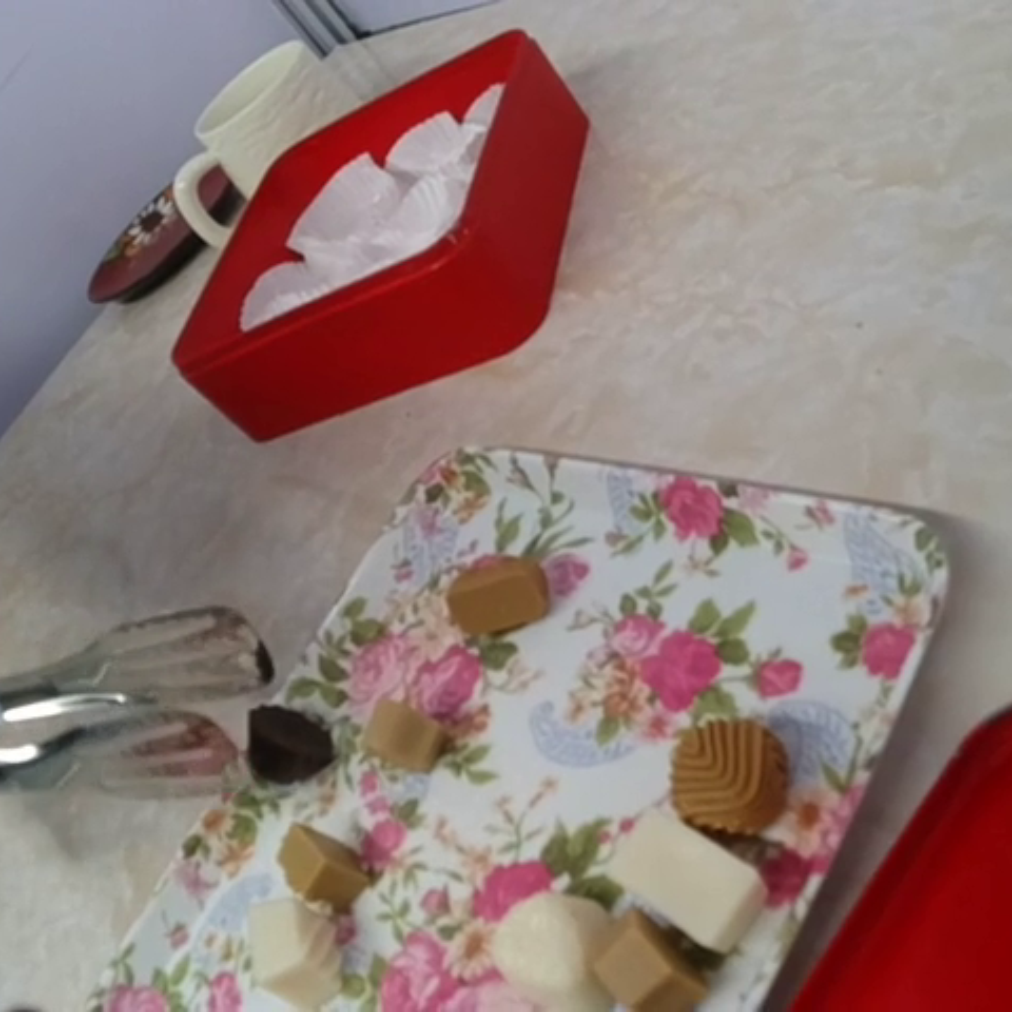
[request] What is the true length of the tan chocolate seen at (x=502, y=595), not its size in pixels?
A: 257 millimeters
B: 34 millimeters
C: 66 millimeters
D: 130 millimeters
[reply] B
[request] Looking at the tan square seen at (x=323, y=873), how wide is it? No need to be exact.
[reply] 19 millimeters
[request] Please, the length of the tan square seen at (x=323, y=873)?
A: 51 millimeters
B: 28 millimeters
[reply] B
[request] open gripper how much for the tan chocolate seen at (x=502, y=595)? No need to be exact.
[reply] 22 millimeters
